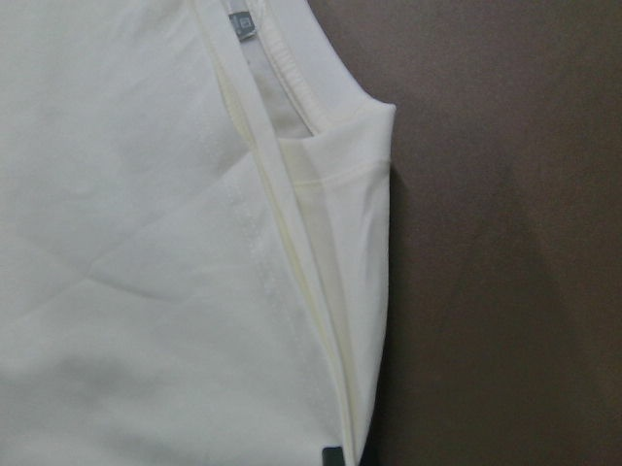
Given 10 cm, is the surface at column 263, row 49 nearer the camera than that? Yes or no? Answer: No
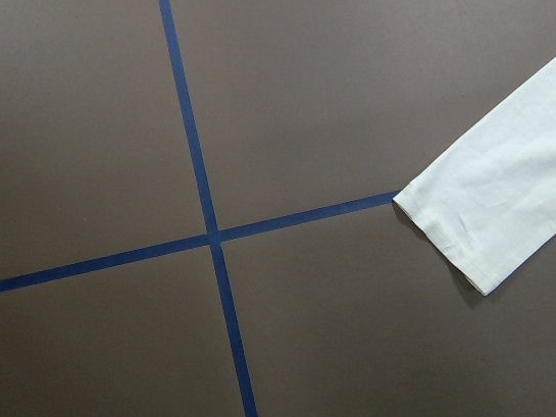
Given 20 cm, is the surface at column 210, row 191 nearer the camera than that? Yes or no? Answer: No
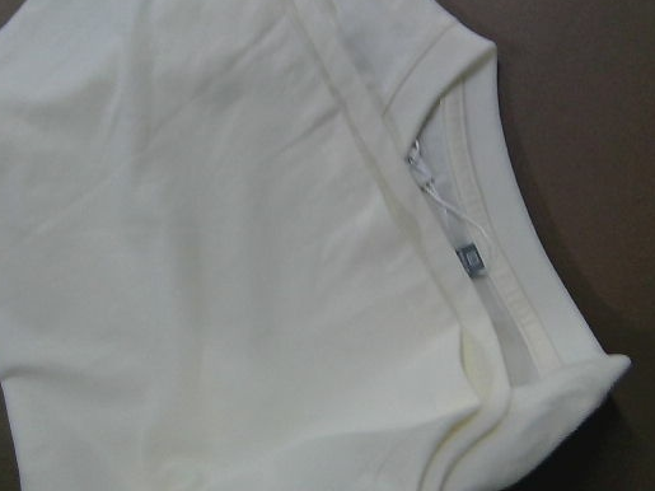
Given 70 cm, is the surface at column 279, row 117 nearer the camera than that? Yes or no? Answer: Yes
